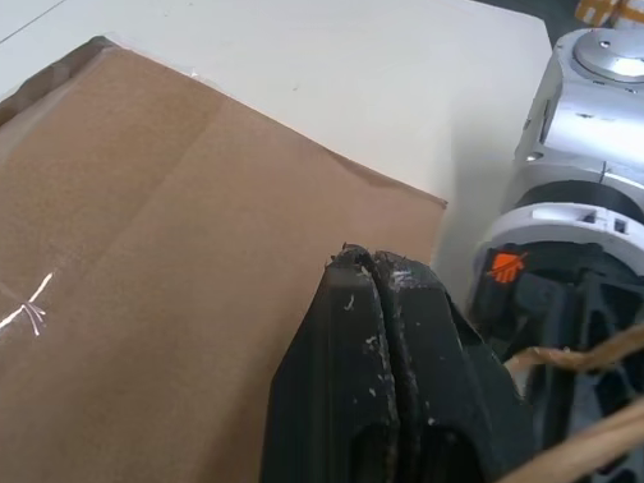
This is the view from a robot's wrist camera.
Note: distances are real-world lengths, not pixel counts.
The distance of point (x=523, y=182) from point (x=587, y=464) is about 14.9 centimetres.
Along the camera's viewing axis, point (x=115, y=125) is 26.7 centimetres out.
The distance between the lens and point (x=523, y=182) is 19.3 centimetres.
